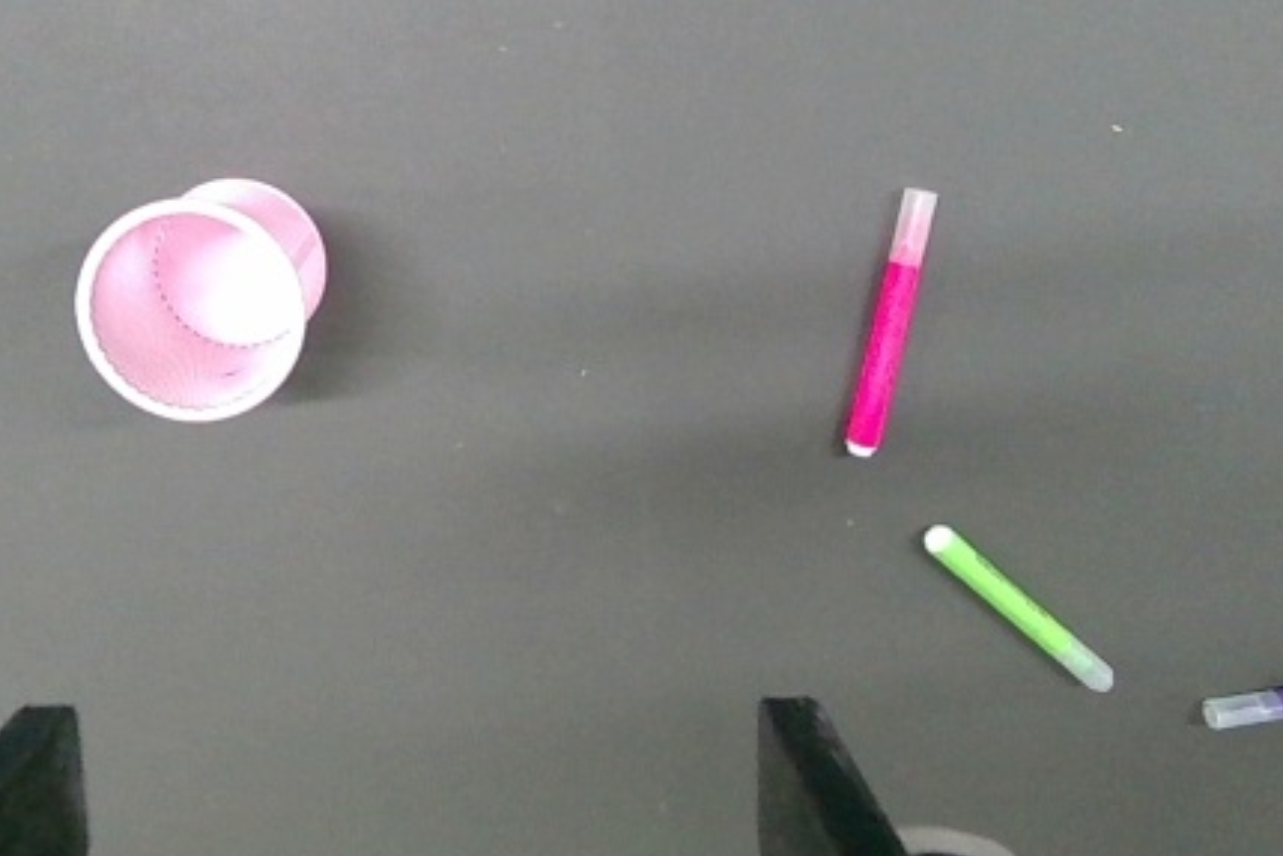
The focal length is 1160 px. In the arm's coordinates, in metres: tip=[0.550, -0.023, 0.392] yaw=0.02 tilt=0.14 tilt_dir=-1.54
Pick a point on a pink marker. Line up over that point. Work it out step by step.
Pink marker: pixel (917, 207)
Where the gripper would land: (475, 285)
Error right in the image ≈ 0.208 m
Error up in the image ≈ 0.035 m
Image right, in the arm's axes = (cos(yaw), sin(yaw)) = (cos(0.02), sin(0.02)) = (1.000, 0.020)
Image up, in the arm's axes = (-sin(yaw), cos(yaw)) = (-0.020, 1.000)
Move = error right * image right + error up * image up = 0.208 * (1.000, 0.020) + 0.035 * (-0.020, 1.000) = (0.207, 0.039) m
Target = tip + move = (0.550, -0.023) + (0.207, 0.039) = (0.757, 0.016) m
Distance to move = sqrt(0.207^2 + 0.039^2) = 0.211 m
Lined up before the move (within 0.02 m)? 0.211 >= 0.02, so no
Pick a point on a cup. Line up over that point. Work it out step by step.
Cup: pixel (201, 290)
Where the gripper would land: (475, 285)
Error right in the image ≈ -0.129 m
Error up in the image ≈ 0.001 m
Image right, in the arm's axes = (cos(yaw), sin(yaw)) = (cos(0.02), sin(0.02)) = (1.000, 0.020)
Image up, in the arm's axes = (-sin(yaw), cos(yaw)) = (-0.020, 1.000)
Move = error right * image right + error up * image up = -0.129 * (1.000, 0.020) + 0.001 * (-0.020, 1.000) = (-0.129, -0.002) m
Target = tip + move = (0.550, -0.023) + (-0.129, -0.002) = (0.421, -0.025) m
Distance to move = sqrt((-0.129)^2 + (-0.002)^2) = 0.129 m
Lined up before the move (within 0.02 m)? 0.129 >= 0.02, so no
